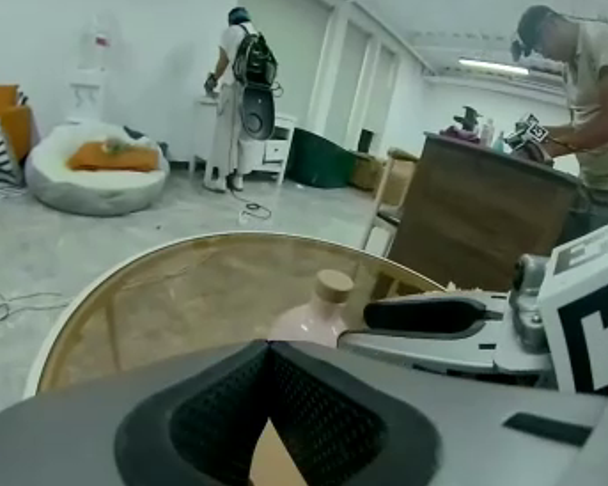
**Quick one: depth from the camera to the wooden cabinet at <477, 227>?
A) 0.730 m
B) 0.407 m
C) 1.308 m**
A

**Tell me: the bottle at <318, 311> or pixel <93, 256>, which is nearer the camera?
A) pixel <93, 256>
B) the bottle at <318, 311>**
B

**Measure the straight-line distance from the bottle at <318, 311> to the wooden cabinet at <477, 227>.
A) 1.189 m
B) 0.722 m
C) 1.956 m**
B

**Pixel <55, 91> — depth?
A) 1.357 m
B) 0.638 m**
A

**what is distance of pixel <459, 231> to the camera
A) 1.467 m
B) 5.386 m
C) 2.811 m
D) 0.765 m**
D

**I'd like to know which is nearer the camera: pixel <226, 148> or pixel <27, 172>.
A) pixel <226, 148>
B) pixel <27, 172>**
B

